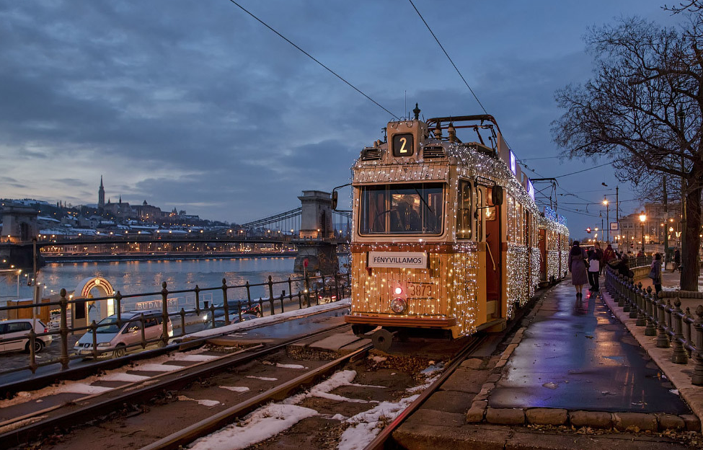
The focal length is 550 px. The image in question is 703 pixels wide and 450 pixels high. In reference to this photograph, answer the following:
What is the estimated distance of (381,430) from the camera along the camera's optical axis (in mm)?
4980

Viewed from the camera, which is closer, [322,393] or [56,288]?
[322,393]

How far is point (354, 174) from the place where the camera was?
8361mm

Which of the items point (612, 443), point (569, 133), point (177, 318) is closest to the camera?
point (612, 443)

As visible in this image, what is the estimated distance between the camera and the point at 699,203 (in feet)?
57.6

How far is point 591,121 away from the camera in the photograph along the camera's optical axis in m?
16.5

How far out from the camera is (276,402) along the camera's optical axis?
20.2 ft

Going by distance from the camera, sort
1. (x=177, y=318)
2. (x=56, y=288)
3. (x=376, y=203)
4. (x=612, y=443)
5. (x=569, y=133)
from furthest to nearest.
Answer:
1. (x=56, y=288)
2. (x=177, y=318)
3. (x=569, y=133)
4. (x=376, y=203)
5. (x=612, y=443)

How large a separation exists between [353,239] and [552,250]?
52.6ft

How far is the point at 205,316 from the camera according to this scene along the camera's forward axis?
35646mm

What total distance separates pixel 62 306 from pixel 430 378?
5.80 m

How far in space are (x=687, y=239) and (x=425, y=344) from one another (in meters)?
11.8

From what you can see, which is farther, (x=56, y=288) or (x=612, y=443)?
(x=56, y=288)

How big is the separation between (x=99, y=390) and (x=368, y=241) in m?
4.04

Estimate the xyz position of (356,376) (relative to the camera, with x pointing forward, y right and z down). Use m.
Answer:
(7.62, 0.07, 2.10)

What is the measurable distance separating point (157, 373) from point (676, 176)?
16.5m

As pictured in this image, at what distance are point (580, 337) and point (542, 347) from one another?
136 cm

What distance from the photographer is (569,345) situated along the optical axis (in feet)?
28.6

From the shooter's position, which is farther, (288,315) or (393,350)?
(288,315)

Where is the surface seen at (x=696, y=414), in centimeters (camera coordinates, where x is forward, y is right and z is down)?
(483, 304, 167)

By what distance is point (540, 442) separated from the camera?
4507 millimetres

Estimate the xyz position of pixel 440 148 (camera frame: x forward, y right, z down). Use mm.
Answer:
(7935, 1280, -1097)

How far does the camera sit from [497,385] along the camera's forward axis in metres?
6.17
